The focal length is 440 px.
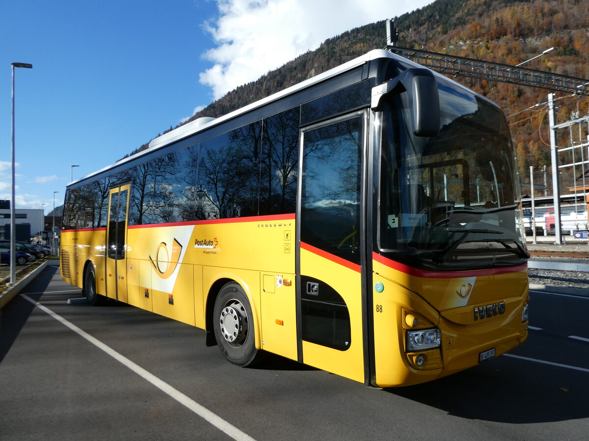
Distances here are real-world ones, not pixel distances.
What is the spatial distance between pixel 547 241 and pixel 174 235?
51.2m

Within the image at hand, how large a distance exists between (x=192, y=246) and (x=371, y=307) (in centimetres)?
347

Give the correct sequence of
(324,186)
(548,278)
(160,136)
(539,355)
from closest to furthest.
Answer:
1. (324,186)
2. (539,355)
3. (160,136)
4. (548,278)

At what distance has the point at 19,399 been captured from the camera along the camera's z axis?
4.56m

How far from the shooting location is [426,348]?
11.7 feet

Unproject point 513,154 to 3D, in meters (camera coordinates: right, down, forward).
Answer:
(2.56, -0.77, 5.09)

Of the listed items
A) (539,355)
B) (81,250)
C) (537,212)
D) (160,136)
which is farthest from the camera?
(537,212)

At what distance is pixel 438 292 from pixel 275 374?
8.23ft

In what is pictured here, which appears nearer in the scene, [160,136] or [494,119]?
[494,119]

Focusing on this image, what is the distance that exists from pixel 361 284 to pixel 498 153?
226 centimetres

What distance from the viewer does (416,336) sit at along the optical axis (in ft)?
11.6

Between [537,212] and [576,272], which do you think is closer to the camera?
[576,272]

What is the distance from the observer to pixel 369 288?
3.74 metres

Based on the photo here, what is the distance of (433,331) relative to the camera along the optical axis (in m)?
3.62

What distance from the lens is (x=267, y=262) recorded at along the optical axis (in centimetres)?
488

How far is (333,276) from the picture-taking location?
161 inches

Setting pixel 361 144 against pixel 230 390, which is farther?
pixel 230 390

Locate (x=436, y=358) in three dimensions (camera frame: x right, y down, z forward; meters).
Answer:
(1.18, 1.15, 3.63)

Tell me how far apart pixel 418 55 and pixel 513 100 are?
36.3 metres

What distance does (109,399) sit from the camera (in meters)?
4.52

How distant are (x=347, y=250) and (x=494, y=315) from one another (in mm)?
1611

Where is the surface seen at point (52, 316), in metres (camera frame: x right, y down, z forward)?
(-5.28, 2.10, 9.52)

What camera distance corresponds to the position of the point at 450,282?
376 cm
